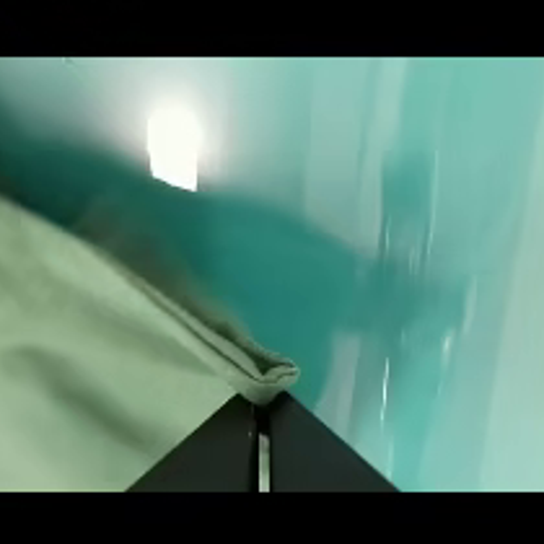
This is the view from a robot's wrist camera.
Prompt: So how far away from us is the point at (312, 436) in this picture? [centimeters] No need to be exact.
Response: 13 centimeters.

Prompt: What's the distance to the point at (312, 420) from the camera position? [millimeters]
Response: 137 millimeters.

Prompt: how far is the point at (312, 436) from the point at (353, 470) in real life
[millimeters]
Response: 18 millimeters.

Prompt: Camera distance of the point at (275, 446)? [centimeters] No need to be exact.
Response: 13 centimeters.

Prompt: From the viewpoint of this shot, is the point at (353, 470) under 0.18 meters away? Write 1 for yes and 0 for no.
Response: 1

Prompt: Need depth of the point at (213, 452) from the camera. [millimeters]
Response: 119 millimeters.

